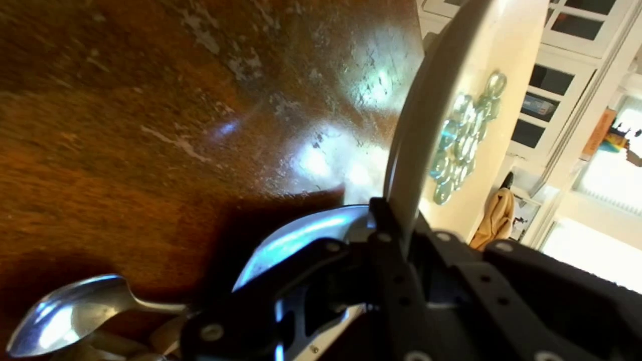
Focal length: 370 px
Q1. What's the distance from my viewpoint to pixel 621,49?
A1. 1.49 m

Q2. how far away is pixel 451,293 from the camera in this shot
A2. 0.10 m

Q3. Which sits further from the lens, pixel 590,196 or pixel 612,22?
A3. pixel 590,196

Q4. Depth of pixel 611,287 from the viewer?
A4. 0.10 m

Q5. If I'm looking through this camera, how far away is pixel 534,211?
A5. 1.83 m

